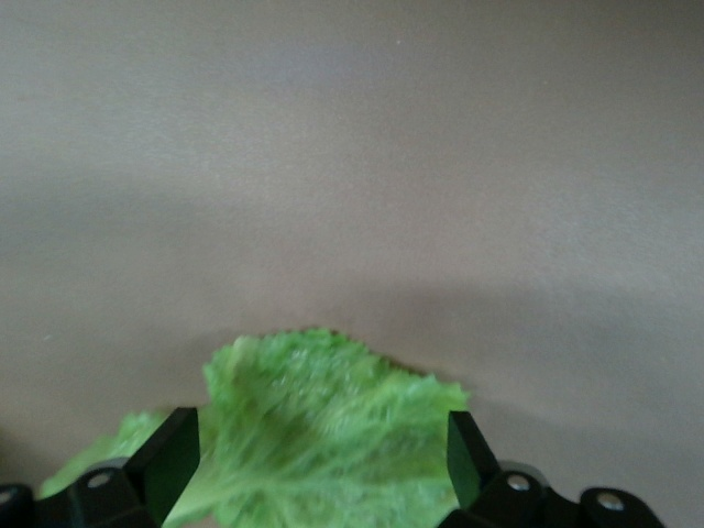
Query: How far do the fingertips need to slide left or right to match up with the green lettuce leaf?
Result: 0.001 m to the left.
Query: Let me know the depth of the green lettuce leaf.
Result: Close to 0.163 m.
